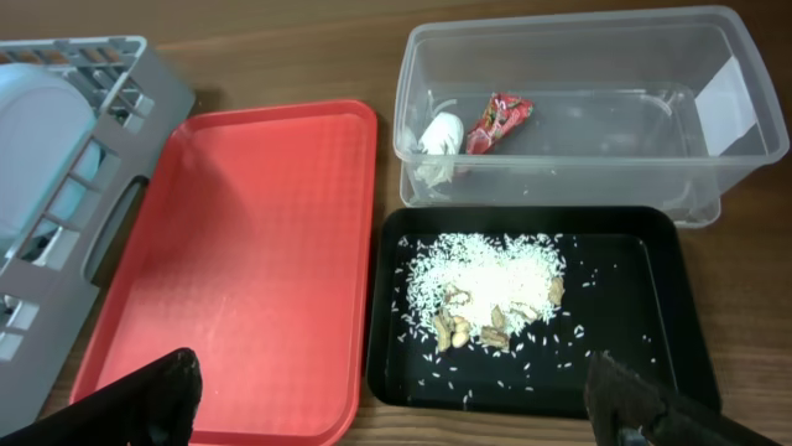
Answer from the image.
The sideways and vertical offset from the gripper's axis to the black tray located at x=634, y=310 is 22 cm to the right and 15 cm down.
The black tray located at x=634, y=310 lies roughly 35 cm from the fingertips.
